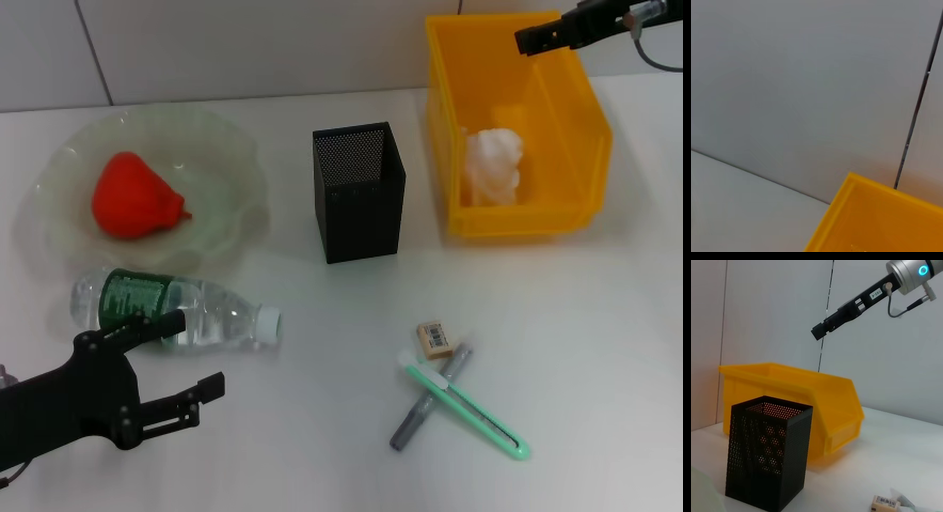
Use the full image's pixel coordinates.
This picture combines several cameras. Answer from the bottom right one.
A straight line from the pen holder at [768, 454] to the trash can at [791, 396] would be 13.7cm long.
The photo places the trash can at [791, 396] at a depth of 46.6cm.
Straight-line distance, the point at [825, 270] to the point at [757, 442]: 66.2cm.
The nearer to the camera, of the pen holder at [768, 454] and the point at [871, 433], is the pen holder at [768, 454].
Along the camera's viewing axis, the point at [763, 476] is 34.9cm out.
Of the point at [940, 279] and the point at [757, 442], the one in front from the camera's view is the point at [757, 442].
Along the camera's viewing axis, the point at [880, 304] is 86.2cm out.
